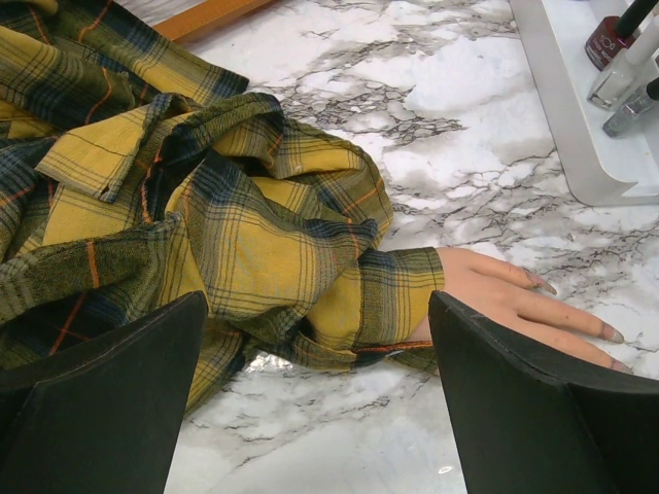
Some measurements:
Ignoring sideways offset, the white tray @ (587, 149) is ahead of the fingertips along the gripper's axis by 16.2 cm.
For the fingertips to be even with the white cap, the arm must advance 23.0 cm.
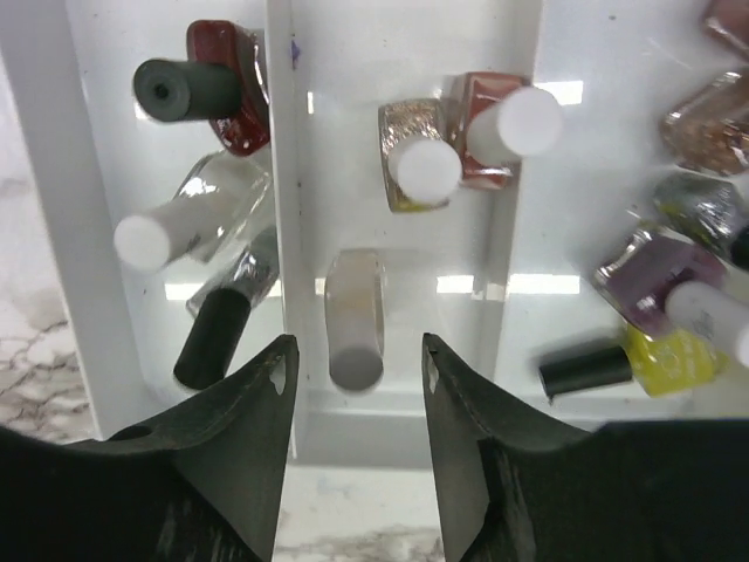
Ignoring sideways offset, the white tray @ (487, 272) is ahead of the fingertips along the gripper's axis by 4.6 cm.
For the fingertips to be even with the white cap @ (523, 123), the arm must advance 1.3 cm.
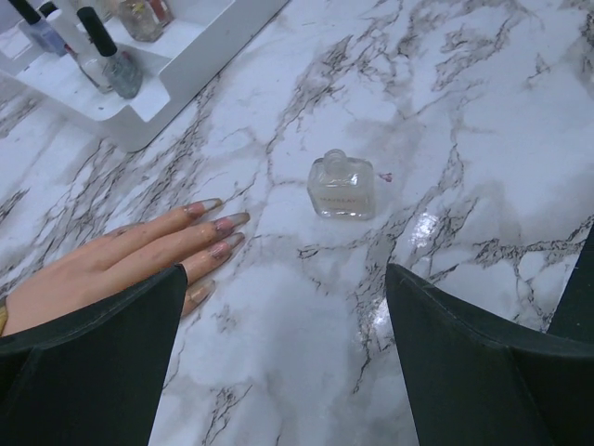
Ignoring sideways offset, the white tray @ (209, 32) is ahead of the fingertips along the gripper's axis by 23.6 cm.
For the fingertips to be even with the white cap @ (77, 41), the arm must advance 24.6 cm.
